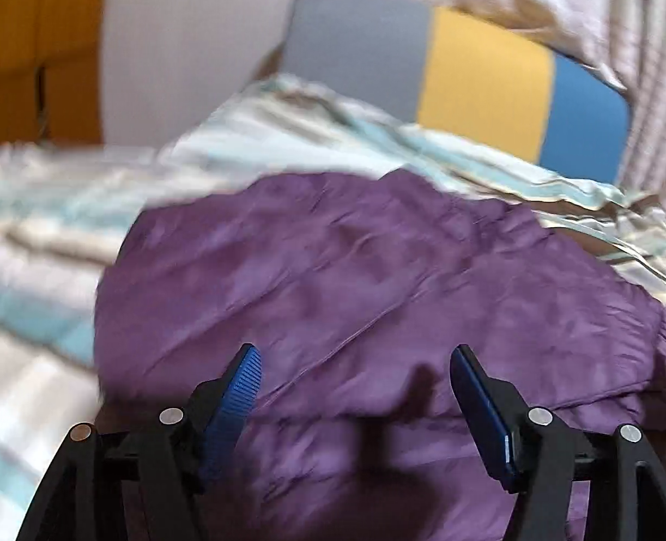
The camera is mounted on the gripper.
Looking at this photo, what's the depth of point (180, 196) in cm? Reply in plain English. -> From the lens, point (180, 196) is about 30.1 cm away.
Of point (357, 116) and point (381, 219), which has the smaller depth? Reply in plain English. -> Of point (357, 116) and point (381, 219), the shallower in depth is point (381, 219).
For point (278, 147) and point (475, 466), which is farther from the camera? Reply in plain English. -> When point (278, 147) and point (475, 466) are compared by camera distance, the farther is point (278, 147).
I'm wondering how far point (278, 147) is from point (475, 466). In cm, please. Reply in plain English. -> The distance separating point (475, 466) and point (278, 147) is roughly 45.7 cm.
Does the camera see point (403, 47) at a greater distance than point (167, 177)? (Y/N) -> Y
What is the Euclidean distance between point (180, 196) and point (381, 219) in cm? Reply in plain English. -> The straight-line distance between point (180, 196) and point (381, 219) is 19.4 cm.
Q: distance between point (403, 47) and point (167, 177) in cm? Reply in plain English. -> A straight line from point (403, 47) to point (167, 177) would be 71.6 cm long.
